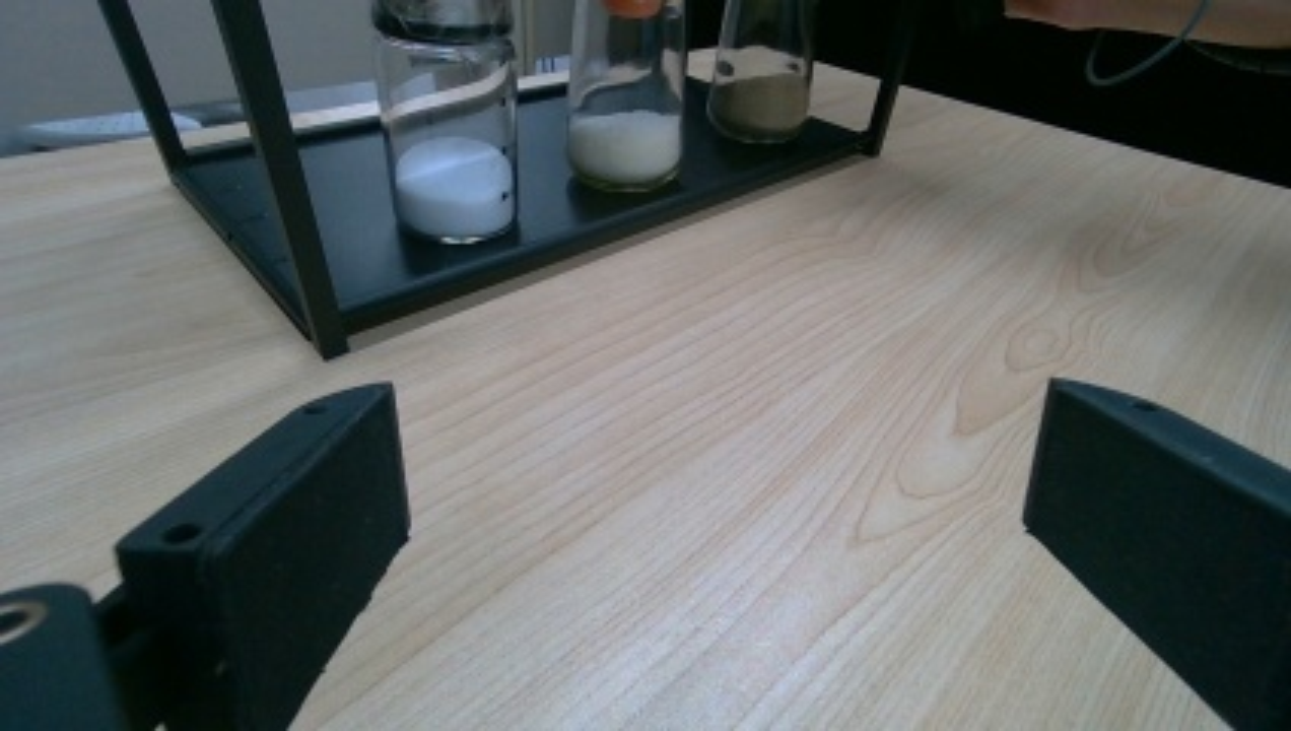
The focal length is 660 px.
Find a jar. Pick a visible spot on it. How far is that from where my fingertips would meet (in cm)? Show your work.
Where the fingertips would meet: pixel (705, 404), depth: about 11.2 cm
Jar: pixel (628, 31), depth: about 32.7 cm
Forward = object depth - fingertip depth = 32.7 - 11.2 = 21.5 cm
Right of the fingertips: about -1.7 cm
Down from the fingertips: about -17.2 cm
Total distance = sqrt(forward^2 + right^2 + down^2) = sqrt(21.5^2 + (-1.7)^2 + (-17.2)^2) = 27.6 cm
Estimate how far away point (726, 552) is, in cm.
19.0
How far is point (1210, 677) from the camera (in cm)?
7.0
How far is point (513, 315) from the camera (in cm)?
28.2
